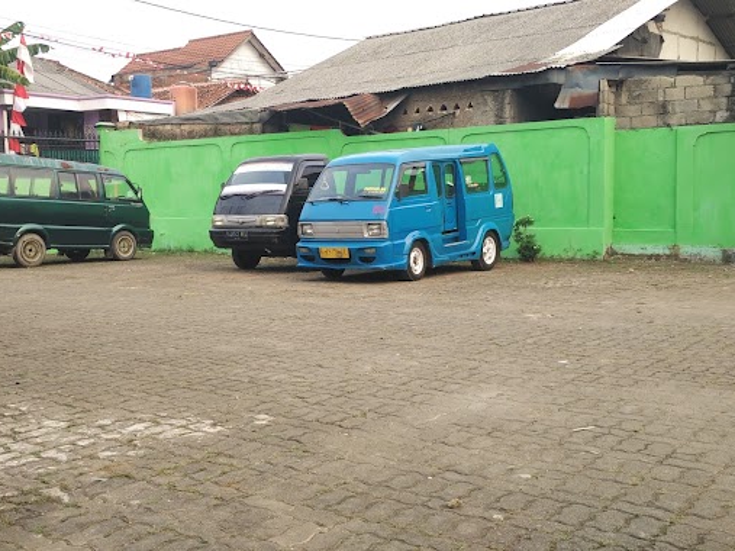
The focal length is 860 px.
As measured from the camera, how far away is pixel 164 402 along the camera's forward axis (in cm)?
588

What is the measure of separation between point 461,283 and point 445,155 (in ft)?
7.24

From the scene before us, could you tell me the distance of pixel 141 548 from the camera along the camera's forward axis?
11.5ft

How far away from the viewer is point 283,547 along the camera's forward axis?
3.55 metres

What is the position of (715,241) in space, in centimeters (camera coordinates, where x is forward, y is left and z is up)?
(1509, -594, 58)

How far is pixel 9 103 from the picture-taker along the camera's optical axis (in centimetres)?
3086

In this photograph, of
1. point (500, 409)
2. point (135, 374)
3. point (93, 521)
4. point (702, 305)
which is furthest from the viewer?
point (702, 305)

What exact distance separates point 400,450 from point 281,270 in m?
11.1

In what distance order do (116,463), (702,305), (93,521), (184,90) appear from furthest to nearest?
(184,90)
(702,305)
(116,463)
(93,521)

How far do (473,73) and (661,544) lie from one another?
652 inches

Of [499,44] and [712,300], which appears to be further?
[499,44]

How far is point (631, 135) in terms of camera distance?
16.0 meters

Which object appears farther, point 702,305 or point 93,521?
point 702,305

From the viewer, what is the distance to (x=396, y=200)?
42.7ft

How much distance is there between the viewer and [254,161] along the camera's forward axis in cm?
1579

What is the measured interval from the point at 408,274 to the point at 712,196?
18.8ft

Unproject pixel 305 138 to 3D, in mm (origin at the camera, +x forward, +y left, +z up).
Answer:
(19125, 1389, 3047)

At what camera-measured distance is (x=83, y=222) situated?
17299mm

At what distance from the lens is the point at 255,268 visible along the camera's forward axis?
1613cm

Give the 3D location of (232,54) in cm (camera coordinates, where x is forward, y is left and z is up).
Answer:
(5084, 801, 1313)

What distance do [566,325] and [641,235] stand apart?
7385mm

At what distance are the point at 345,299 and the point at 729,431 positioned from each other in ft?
22.1

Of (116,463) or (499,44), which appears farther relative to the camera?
(499,44)
